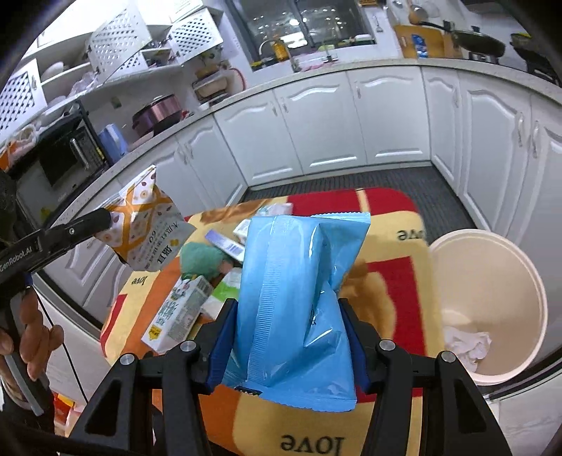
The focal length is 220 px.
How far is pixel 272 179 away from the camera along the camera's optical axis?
1.552 metres

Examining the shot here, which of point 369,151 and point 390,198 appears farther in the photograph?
point 369,151

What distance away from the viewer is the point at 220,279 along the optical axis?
0.304 m

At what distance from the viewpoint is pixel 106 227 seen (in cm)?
13.1

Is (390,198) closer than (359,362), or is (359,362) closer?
(359,362)

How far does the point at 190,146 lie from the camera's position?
1.049 metres

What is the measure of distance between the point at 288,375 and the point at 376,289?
163mm

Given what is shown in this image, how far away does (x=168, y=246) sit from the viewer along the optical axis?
183 millimetres

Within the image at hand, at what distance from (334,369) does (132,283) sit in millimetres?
485

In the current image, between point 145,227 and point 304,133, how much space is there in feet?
4.349

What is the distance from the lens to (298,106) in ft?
3.631

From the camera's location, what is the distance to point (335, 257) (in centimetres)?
11.6

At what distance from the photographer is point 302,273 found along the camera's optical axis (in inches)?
3.88

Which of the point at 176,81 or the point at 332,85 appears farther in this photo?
the point at 176,81

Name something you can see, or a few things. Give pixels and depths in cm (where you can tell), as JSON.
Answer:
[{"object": "blue packet", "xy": [299, 302], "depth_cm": 9.2}, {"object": "blanket", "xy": [404, 260], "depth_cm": 22.3}, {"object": "milk carton", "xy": [183, 312], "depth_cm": 24.1}, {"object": "green cloth", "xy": [200, 260], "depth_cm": 28.5}, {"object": "small white-and-blue box", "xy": [225, 244], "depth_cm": 28.6}, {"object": "white bin", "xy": [492, 305]}]

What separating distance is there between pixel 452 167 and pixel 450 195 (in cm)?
16.8

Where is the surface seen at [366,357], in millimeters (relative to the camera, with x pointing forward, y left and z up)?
(68, -31, -40)

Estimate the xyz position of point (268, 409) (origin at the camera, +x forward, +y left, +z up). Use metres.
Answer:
(0.160, 0.013, -0.148)
